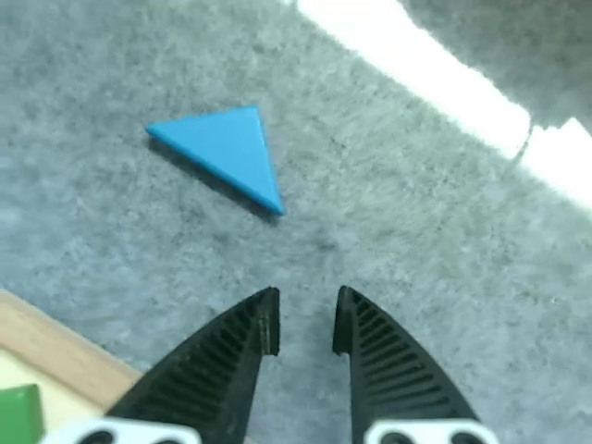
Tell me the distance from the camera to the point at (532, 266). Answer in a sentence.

The scene depth at the point at (532, 266) is 0.142 m.

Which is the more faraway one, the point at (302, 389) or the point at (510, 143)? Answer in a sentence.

Of the point at (302, 389) and the point at (510, 143), the one with the larger depth is the point at (510, 143).

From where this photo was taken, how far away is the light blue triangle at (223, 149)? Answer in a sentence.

Seen from the camera, the light blue triangle at (223, 149) lies at a depth of 0.122 m.

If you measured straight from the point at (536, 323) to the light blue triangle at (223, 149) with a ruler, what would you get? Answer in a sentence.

The straight-line distance between the point at (536, 323) and the light blue triangle at (223, 149) is 0.116 m.

